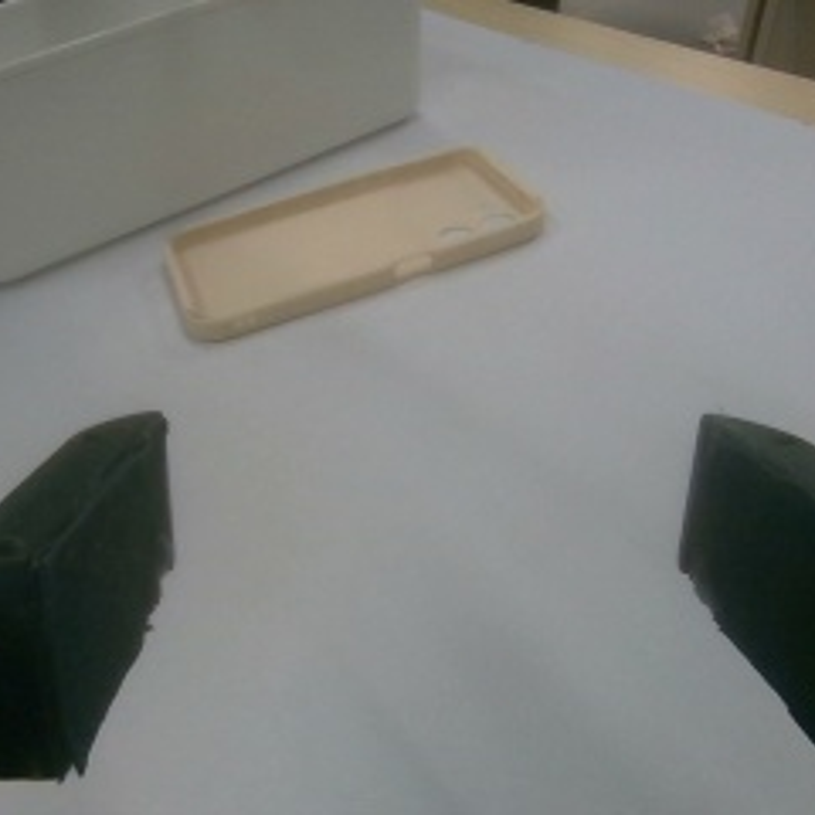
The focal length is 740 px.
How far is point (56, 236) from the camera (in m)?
0.35
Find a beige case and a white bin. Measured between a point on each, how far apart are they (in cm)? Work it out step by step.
Beige case: at (280, 263), depth ≈ 33.9 cm
White bin: at (69, 117), depth ≈ 32.1 cm
Difference across the image ≈ 10.9 cm
Depth difference = 33.9 − 32.1 = 1.8 cm
Straight-line distance = √(difference across the image² + depth difference²) = √(10.9² + 1.8²) = 11.0 cm
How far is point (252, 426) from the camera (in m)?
0.27
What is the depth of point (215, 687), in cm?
20.2
